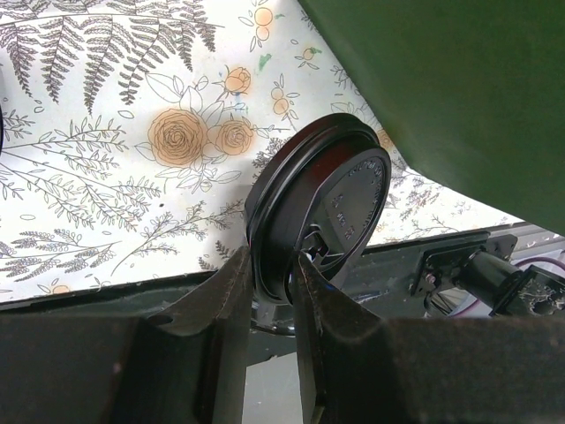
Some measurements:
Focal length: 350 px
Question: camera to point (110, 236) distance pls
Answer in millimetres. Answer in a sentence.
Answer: Point (110, 236) sits 245 mm from the camera.

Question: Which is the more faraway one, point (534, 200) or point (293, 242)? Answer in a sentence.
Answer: Between point (534, 200) and point (293, 242), the more distant from the lens is point (534, 200).

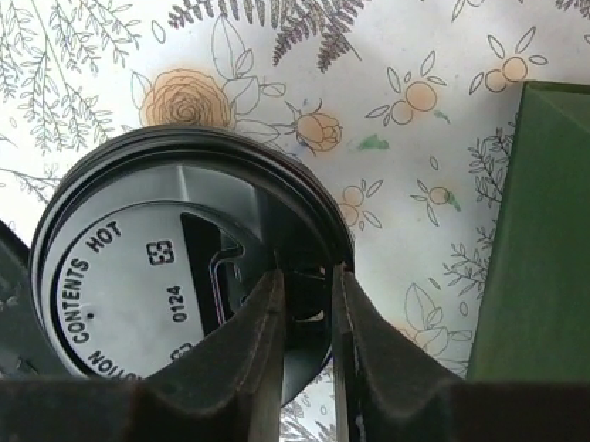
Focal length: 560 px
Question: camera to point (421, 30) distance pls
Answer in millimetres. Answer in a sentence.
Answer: Point (421, 30) sits 210 mm from the camera.

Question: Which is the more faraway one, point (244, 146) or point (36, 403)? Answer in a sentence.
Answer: Between point (244, 146) and point (36, 403), the more distant from the lens is point (244, 146).

